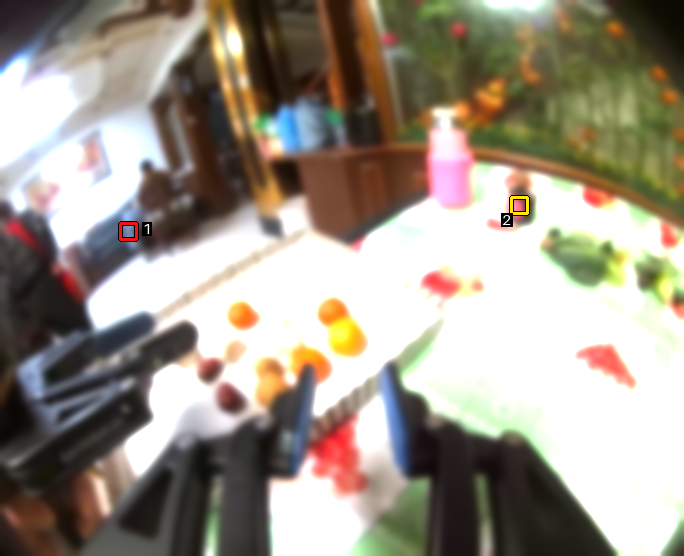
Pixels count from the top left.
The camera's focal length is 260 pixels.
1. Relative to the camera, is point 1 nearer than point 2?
No
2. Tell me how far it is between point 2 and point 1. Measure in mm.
3837
